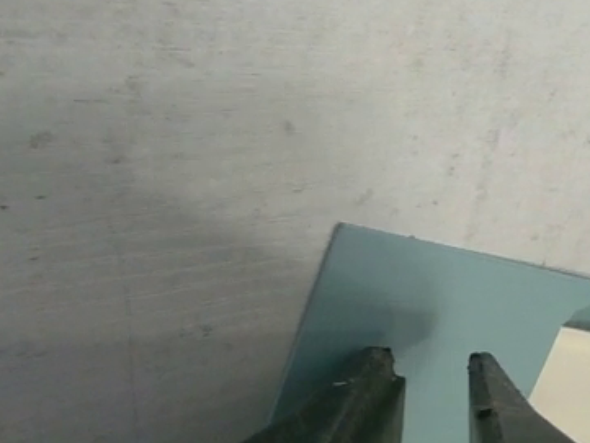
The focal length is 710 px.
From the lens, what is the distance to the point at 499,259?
0.541 ft

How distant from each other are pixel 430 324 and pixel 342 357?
0.03m

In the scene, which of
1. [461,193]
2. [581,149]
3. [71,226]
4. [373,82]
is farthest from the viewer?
[581,149]

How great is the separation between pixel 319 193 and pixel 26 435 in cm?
5.7

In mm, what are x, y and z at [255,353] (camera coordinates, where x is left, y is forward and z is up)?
(7, 128, -23)

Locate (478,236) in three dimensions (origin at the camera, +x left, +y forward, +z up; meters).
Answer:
(-0.041, 0.156, -0.003)

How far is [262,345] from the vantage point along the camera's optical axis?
129 mm

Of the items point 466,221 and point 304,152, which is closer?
point 304,152

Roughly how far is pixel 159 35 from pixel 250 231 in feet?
0.11

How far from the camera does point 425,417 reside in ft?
0.55

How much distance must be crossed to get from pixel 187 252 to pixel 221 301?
0.037ft

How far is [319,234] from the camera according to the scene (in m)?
0.13

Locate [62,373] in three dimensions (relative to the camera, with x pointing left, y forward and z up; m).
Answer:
(0.032, 0.107, -0.022)

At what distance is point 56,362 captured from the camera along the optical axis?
10.6 cm

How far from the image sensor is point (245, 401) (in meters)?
0.13

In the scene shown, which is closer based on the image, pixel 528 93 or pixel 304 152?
pixel 304 152

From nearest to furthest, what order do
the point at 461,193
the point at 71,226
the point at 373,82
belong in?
the point at 71,226 < the point at 373,82 < the point at 461,193

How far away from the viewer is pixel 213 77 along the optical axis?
105 mm

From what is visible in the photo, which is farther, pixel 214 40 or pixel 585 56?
pixel 585 56

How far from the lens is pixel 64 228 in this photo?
0.329ft

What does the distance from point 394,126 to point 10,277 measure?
0.07 m

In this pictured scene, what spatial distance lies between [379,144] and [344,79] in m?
0.01

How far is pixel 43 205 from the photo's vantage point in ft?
0.32
